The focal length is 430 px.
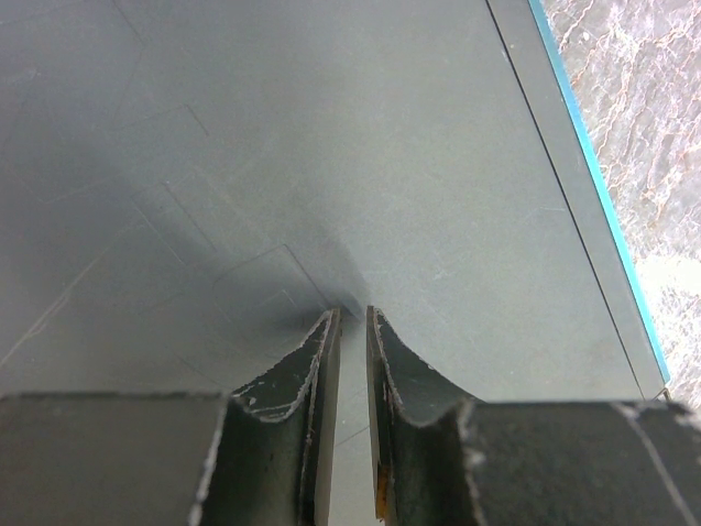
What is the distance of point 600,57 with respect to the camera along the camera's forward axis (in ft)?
0.71

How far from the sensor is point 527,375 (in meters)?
0.19

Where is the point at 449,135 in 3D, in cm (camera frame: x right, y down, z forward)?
(3.5, -4.5, 15.3)

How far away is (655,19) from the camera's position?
0.22 m

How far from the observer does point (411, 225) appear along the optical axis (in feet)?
0.51

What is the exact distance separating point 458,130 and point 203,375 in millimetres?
122

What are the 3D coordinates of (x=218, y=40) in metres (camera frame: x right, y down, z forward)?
(-0.038, -0.064, 0.124)

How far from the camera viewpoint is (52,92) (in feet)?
0.38

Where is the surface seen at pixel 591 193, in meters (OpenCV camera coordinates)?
(0.101, -0.029, 0.179)

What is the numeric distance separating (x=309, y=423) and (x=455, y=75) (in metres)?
0.13

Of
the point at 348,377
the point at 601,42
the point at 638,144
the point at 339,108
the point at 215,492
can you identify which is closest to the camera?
the point at 215,492

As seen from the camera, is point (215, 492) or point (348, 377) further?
point (348, 377)

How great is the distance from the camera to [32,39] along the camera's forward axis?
0.363 feet

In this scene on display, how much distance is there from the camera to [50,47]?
11.2 cm

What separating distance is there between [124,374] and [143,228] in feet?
0.15

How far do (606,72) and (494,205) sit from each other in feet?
0.40

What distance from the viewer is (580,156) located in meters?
0.17

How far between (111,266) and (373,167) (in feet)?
0.29

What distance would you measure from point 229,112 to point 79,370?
3.55 inches

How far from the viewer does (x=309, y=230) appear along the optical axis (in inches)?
5.69

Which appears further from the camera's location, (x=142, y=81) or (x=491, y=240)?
(x=491, y=240)

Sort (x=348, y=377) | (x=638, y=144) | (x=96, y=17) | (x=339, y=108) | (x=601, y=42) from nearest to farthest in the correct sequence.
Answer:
1. (x=96, y=17)
2. (x=339, y=108)
3. (x=348, y=377)
4. (x=601, y=42)
5. (x=638, y=144)

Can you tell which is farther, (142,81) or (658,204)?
(658,204)
